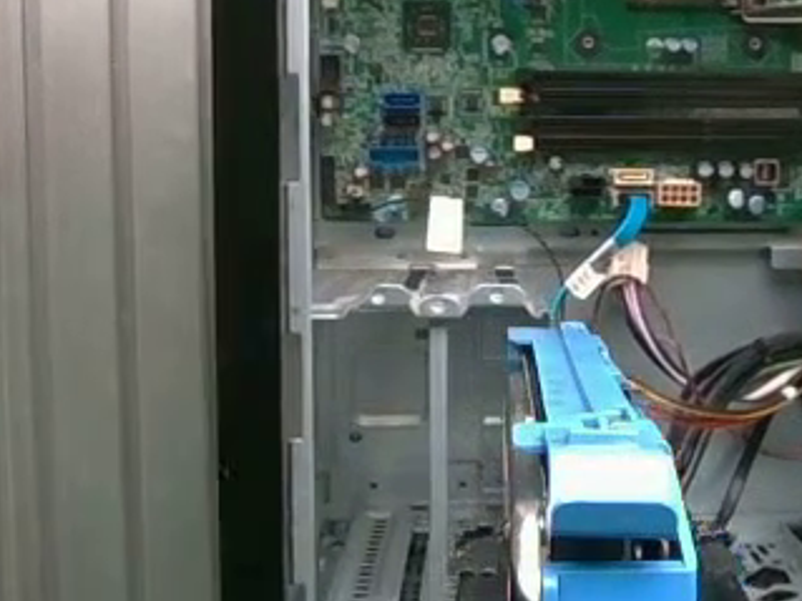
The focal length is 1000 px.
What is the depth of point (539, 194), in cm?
44.4
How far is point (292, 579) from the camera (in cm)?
29.6
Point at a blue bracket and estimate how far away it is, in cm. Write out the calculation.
Position in the image: (624, 562)
Edge pixels: (549, 549), (689, 535)
Size in the image = sqrt((689 - 549)^2 + (549 - 535)^2) = 141 px
Physical size: about 2.0 cm
Depth = focal length * physical size / size in the image = 1000 * 2.0 / 141 = 14.2 cm
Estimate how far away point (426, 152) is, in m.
0.439
